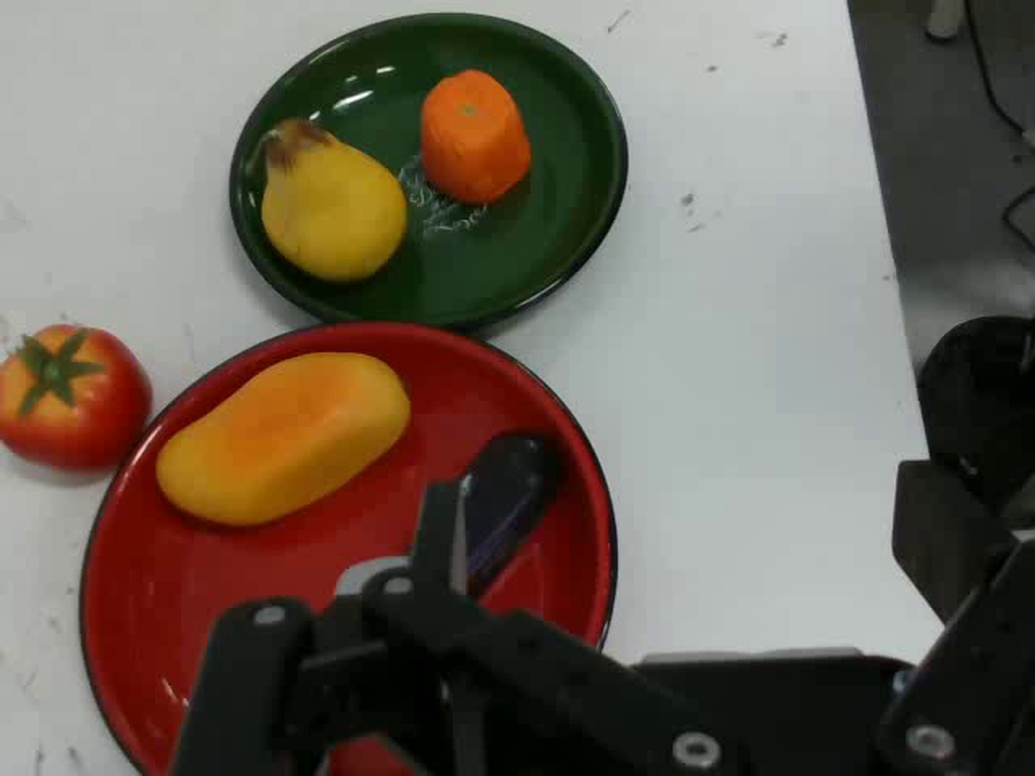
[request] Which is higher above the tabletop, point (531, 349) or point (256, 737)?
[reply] point (256, 737)
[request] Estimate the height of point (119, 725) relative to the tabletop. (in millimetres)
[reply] 33
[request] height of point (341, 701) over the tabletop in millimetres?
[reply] 326
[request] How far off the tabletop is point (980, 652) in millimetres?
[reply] 344
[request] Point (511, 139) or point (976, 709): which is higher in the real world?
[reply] point (976, 709)
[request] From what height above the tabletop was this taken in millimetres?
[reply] 457
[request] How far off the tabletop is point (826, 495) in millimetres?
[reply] 0
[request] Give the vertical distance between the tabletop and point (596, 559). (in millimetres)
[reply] 40
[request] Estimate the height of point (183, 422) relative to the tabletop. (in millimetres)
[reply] 37
